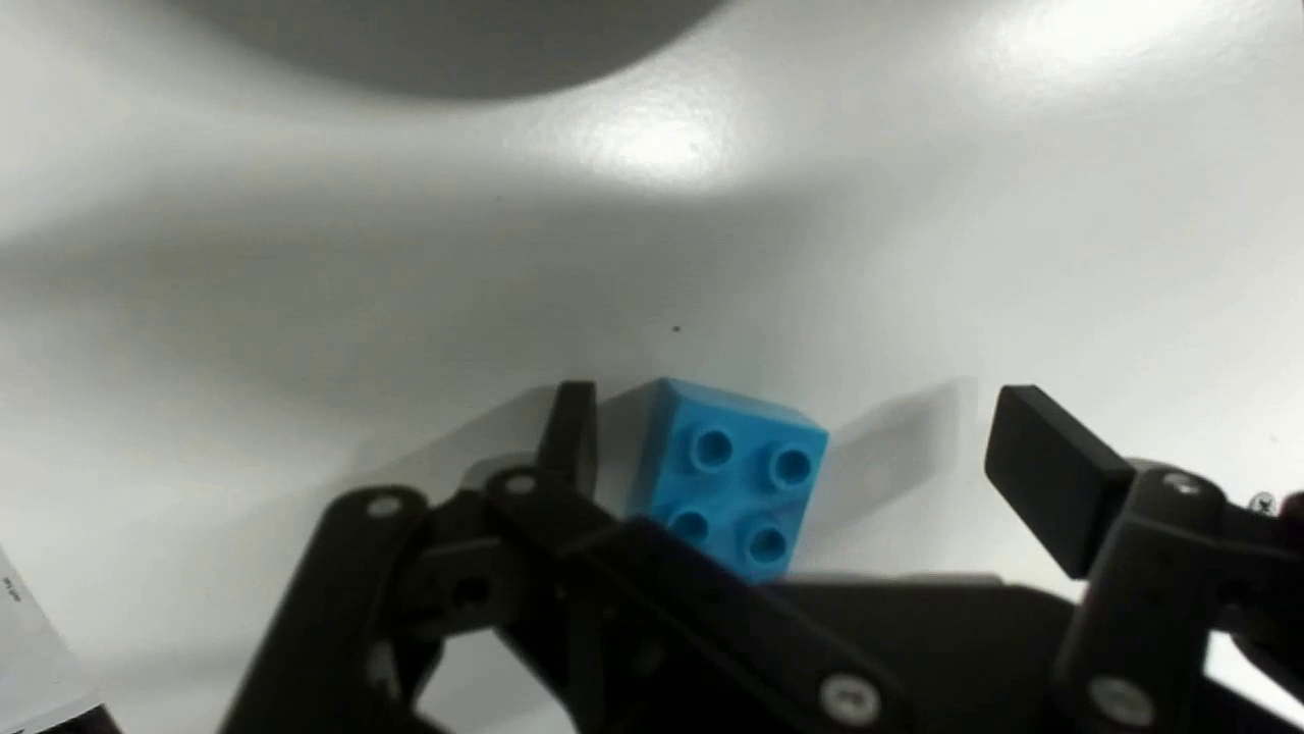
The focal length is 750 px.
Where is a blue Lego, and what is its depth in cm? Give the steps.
Location: (736, 447)
Edges: (643, 456), (806, 506)
Size in the image = √((806 − 643)² + (506 − 456)²) = 170 px
Physical size ≈ 3.4 cm
Distance from the camera = focal length × physical size / size in the image = 750 × 3.4 / 170 = 15.0 cm
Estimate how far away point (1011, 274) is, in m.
0.170
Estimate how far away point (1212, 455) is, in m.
0.187
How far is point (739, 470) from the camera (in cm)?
14.8
